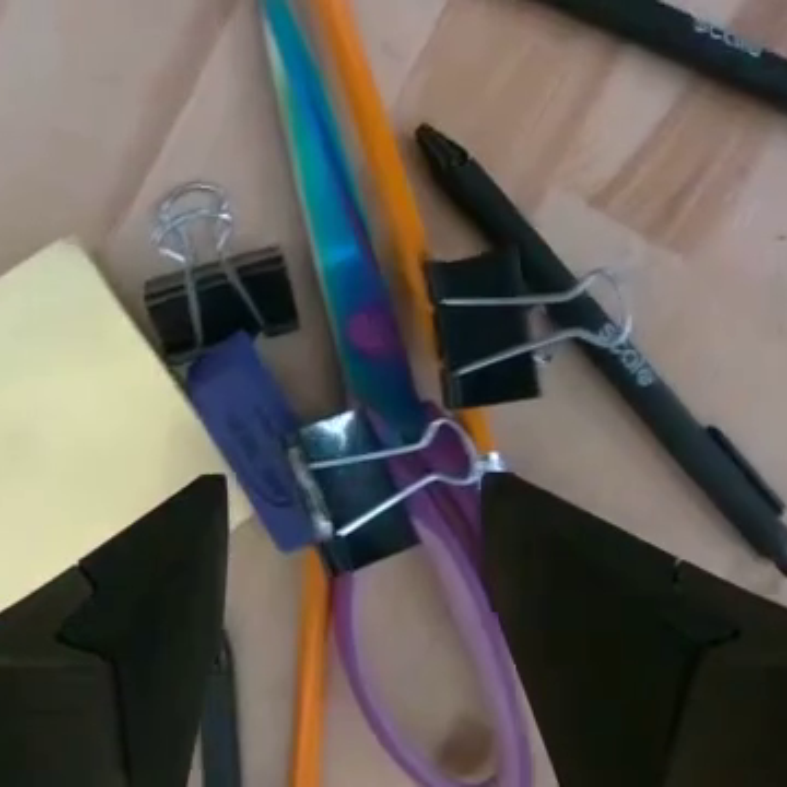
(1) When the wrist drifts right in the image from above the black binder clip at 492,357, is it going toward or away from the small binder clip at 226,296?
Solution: away from
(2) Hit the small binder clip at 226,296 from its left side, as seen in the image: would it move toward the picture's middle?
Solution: yes
